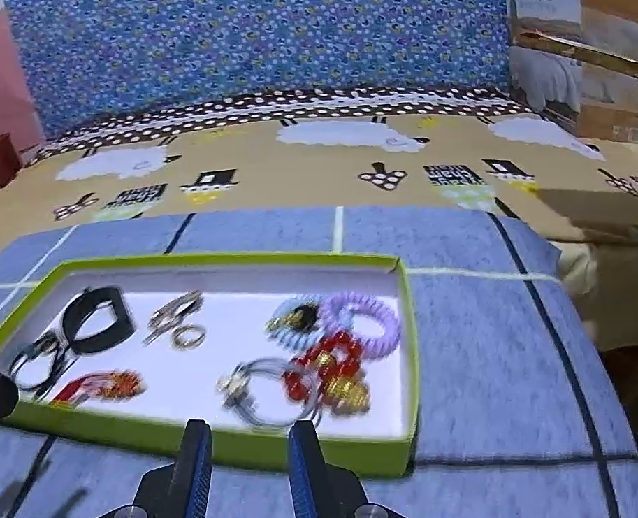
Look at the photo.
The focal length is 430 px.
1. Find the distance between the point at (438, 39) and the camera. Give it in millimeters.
1260 millimetres
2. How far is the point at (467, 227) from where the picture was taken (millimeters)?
390 millimetres
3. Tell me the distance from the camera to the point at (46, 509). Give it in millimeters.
159 millimetres
